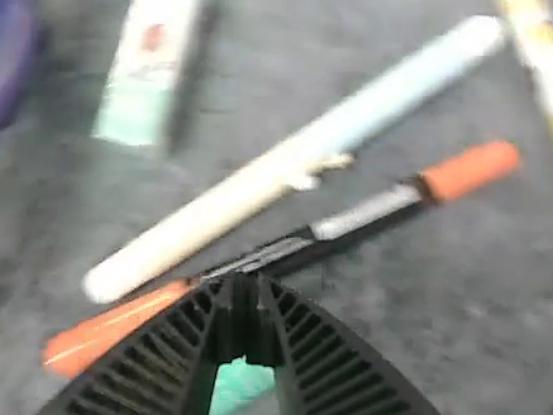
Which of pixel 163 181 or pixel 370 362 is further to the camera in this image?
pixel 163 181

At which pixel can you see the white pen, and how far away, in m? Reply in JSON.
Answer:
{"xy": [294, 165], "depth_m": 0.162}

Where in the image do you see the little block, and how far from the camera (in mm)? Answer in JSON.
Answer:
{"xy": [148, 51], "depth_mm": 166}

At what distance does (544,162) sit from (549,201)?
0.012 metres

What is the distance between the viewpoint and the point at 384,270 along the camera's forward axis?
6.35 inches

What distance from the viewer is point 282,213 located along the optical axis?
6.61 inches

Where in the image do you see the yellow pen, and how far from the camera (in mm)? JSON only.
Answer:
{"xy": [547, 71], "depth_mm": 163}

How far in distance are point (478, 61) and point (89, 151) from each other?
12.4 centimetres

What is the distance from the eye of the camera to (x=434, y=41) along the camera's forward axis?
0.580 ft

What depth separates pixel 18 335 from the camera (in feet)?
0.546

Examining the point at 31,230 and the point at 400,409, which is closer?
the point at 400,409

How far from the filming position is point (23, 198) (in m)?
0.176

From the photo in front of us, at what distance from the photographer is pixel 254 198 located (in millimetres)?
163

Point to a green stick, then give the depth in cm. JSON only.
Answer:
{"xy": [237, 391], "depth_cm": 14.2}

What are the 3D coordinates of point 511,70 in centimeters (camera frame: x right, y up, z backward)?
(7.2, 4.2, -17.2)

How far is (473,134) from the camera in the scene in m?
0.168

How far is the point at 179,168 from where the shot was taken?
0.174 metres

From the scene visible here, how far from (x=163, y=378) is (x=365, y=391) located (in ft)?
0.110

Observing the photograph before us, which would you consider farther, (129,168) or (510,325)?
(129,168)

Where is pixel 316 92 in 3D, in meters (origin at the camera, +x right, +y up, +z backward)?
(0.013, 0.036, -0.176)

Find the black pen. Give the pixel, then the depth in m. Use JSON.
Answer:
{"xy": [363, 214], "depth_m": 0.158}

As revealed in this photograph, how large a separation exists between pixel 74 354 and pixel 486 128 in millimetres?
133
